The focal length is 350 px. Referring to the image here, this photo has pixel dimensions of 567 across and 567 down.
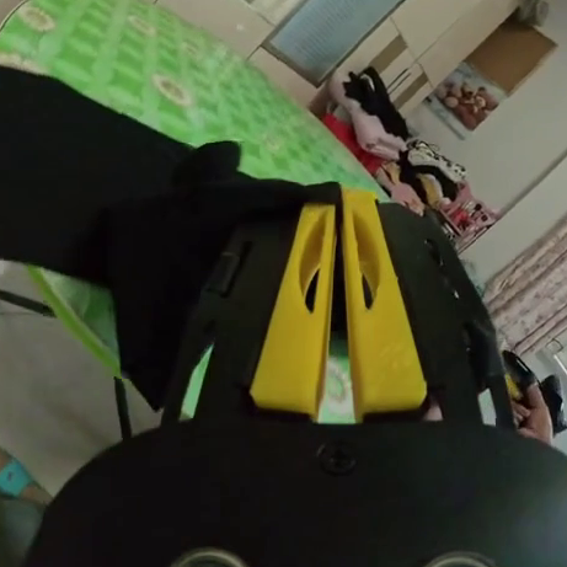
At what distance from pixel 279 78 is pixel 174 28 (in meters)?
0.952

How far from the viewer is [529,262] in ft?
6.753

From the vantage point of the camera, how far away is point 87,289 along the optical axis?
23.7 cm

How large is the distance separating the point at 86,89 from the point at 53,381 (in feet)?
3.450

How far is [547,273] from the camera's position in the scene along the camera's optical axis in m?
1.922

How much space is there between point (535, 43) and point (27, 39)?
11.114 ft

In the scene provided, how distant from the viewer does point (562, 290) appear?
1928 mm

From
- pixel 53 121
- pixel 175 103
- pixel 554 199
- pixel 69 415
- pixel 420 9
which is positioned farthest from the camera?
pixel 554 199

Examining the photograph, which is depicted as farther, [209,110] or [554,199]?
[554,199]

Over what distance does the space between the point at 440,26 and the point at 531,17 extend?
1083 mm

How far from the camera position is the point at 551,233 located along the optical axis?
2027 millimetres

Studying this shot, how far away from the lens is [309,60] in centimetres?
152.4

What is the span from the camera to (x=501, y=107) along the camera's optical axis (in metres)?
2.230

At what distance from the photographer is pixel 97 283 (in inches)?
9.61

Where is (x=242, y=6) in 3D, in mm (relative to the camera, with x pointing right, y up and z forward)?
(-200, 1101, 1099)

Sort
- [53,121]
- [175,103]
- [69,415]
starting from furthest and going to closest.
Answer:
1. [69,415]
2. [175,103]
3. [53,121]

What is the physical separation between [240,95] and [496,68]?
270.7 centimetres

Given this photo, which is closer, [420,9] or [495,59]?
[420,9]

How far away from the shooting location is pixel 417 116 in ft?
8.722

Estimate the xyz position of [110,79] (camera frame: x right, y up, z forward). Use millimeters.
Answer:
(-262, 275, 407)

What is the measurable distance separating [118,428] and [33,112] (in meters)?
1.186

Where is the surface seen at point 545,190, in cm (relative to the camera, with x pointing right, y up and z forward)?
(198.2, 60.3, 206.9)

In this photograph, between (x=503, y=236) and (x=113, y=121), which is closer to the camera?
(x=113, y=121)
